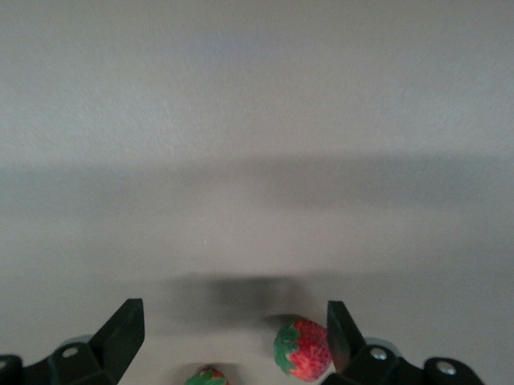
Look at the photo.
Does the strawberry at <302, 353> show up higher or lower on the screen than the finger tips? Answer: Lower.
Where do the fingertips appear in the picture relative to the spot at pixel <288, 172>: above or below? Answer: Below.
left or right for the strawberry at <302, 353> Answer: Right.
